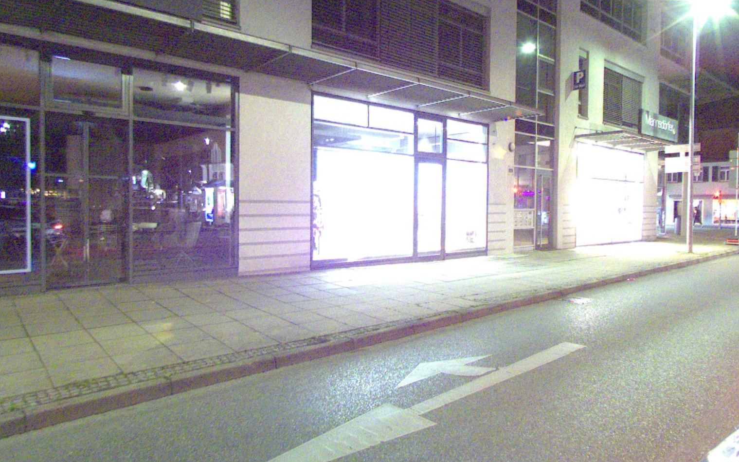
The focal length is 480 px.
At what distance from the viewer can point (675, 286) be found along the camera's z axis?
9.92 m

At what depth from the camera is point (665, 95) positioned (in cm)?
2597

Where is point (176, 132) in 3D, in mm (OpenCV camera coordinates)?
(-5071, -2477, 12276)

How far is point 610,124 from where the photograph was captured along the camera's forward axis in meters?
18.7

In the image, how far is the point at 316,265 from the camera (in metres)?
9.76

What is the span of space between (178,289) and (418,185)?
252 inches

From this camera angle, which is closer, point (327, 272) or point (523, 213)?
point (327, 272)

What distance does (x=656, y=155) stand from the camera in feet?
71.3

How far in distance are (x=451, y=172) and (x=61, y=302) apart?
10335 millimetres

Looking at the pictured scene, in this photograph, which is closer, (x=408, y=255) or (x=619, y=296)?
(x=619, y=296)

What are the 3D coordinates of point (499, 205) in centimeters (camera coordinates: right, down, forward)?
(369, -72, 1401)

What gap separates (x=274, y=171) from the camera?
9013 mm

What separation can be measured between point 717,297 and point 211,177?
10.3 meters

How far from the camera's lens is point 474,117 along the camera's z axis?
1308cm

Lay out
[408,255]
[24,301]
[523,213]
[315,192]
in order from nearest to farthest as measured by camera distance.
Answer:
[24,301] < [315,192] < [408,255] < [523,213]

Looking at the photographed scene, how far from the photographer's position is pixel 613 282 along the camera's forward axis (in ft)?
33.3

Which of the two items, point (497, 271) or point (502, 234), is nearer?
point (497, 271)

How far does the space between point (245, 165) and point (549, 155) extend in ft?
38.0

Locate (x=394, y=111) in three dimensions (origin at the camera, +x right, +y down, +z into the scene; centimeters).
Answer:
(61, -287, 1209)

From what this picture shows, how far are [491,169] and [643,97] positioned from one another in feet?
37.8

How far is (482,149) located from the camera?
1382 cm

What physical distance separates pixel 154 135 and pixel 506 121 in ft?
32.7

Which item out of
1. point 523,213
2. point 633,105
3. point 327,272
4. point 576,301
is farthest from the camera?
point 633,105
